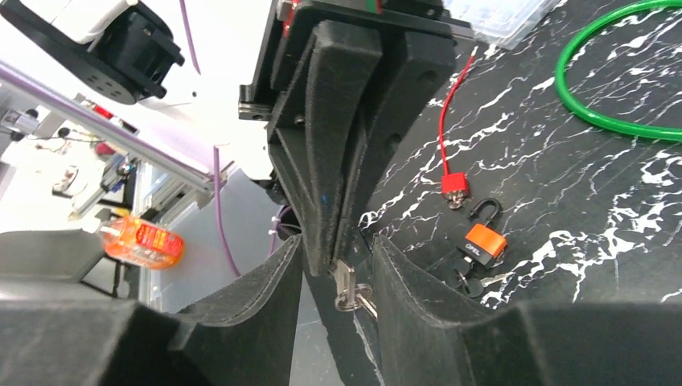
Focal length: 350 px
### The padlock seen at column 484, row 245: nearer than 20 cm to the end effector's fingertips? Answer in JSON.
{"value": false}

